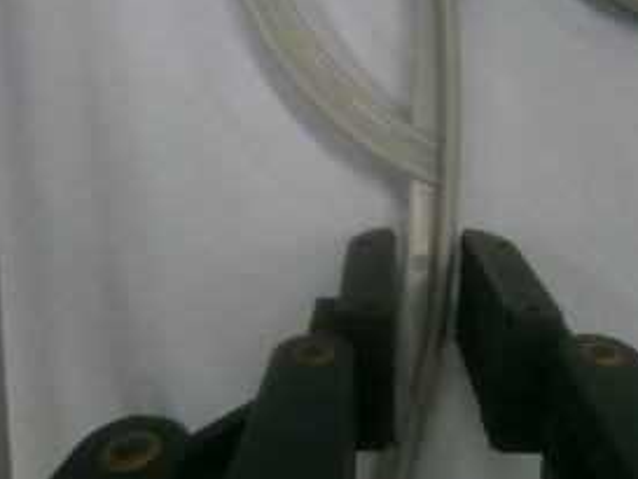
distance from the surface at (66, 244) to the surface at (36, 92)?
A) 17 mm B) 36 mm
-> B
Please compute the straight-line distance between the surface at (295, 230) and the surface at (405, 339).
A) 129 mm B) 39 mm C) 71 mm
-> B
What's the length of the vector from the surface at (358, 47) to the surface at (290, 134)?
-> 25 mm
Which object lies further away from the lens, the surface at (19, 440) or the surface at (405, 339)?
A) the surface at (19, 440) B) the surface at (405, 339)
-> A
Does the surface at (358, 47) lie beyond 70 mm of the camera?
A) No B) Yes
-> B
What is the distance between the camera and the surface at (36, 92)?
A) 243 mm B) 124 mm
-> B
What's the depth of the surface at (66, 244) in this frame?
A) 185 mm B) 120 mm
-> B
